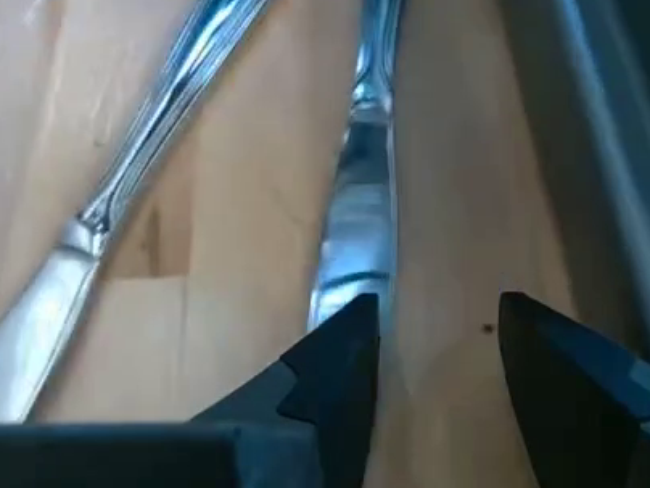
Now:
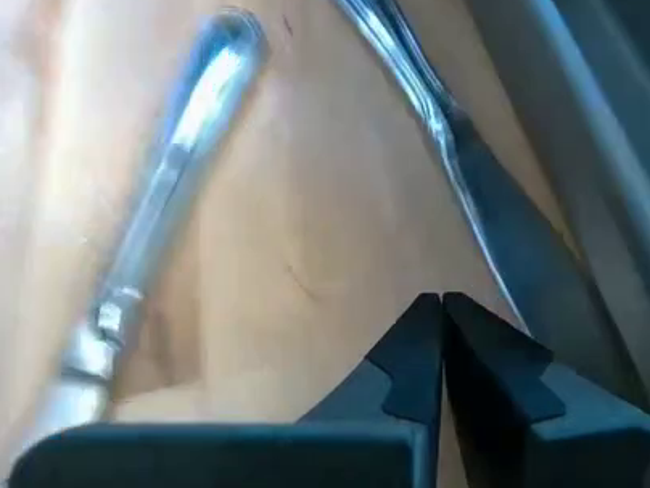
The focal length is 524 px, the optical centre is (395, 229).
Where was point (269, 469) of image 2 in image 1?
on the gripper
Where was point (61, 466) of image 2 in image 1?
on the gripper
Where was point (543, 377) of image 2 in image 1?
on the gripper
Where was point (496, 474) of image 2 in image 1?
on the gripper
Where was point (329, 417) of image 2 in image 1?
on the gripper
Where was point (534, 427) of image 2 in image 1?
on the gripper
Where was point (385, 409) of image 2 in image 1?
on the gripper
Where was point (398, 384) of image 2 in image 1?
on the gripper
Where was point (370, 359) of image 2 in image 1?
on the gripper
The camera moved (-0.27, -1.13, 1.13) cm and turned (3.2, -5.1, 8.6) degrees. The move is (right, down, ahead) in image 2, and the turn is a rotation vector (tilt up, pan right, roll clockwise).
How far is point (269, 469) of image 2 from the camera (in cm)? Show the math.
Same point in image 1: it moves with the camera, so can't triangulate
Depth ≈ 3.4 cm
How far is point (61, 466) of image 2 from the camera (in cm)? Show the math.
Same point in image 1: it moves with the camera, so can't triangulate
Depth ≈ 3.4 cm
